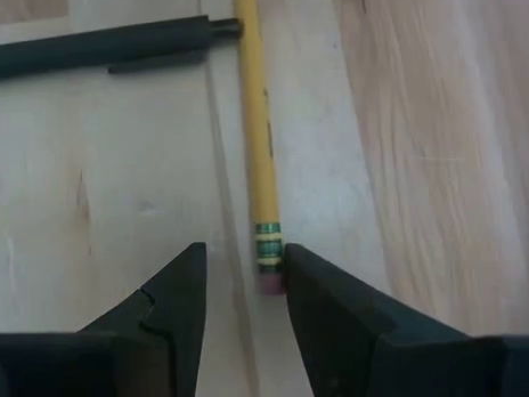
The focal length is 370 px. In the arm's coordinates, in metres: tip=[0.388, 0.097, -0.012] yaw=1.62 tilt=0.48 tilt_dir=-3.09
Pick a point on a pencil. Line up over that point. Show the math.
Pencil: pixel (263, 195)
Going straight down, the gripper lands at: (246, 256)
Gap right in the image ~ 0.005 m
Gap up in the image ~ 0.018 m
Image right, in the arm's axes = (cos(yaw), sin(yaw)) = (cos(1.62), sin(1.62)) = (-0.049, 0.999)
Image up, in the arm's axes = (-sin(yaw), cos(yaw)) = (-0.999, -0.049)
Move = gap right * image right + gap up * image up = 0.005 * (-0.049, 0.999) + 0.018 * (-0.999, -0.049) = (-0.018, 0.004) m
New position = tip + move = (0.388, 0.097) + (-0.018, 0.004) = (0.370, 0.101) m
Distance to move = sqrt((-0.018)**2 + 0.004**2) = 0.018 m
Lined up before the move (within 0.02 m)? 0.018 < 0.02, so yes
